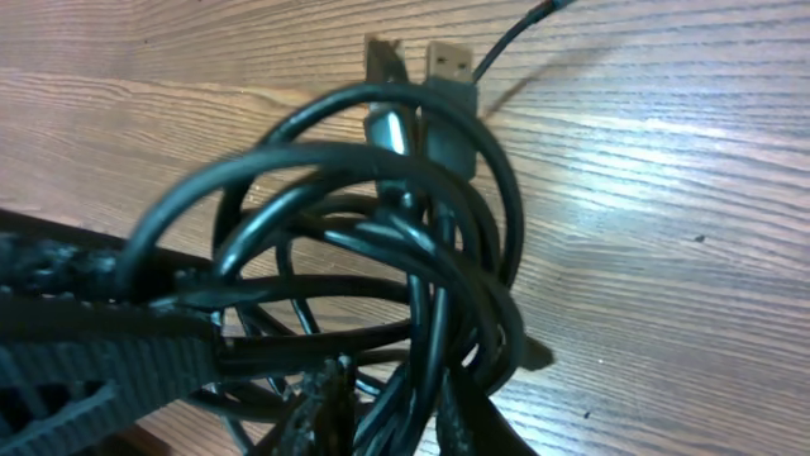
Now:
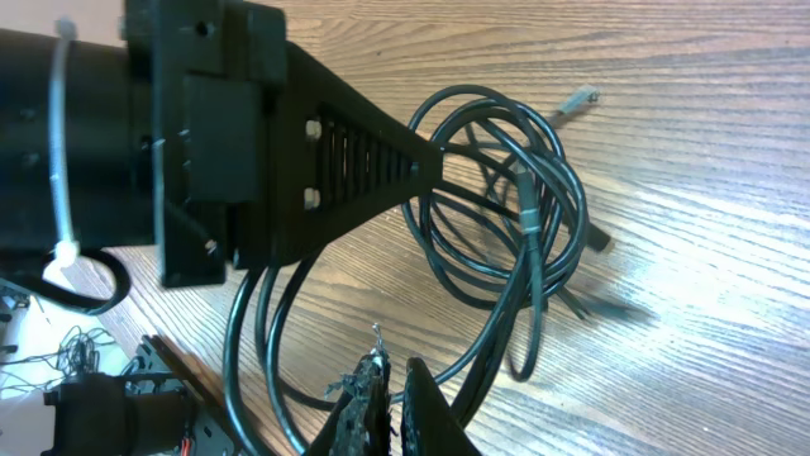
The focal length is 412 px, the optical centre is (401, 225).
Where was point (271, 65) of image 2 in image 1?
moved
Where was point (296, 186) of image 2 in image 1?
moved
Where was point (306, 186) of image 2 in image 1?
moved
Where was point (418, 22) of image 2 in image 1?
out of view
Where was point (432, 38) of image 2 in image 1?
out of view
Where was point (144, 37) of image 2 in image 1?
moved
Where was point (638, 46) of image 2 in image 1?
out of view
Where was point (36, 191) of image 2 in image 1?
moved
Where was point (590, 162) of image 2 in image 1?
hidden
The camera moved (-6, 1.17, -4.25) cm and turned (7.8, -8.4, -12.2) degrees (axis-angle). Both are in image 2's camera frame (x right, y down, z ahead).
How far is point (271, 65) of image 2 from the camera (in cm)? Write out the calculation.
Same point in image 1: it moved, so can't triangulate
Estimated depth ≈ 9.7 cm
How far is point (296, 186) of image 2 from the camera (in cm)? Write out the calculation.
Same point in image 1: it moved, so can't triangulate
Estimated depth ≈ 12.0 cm
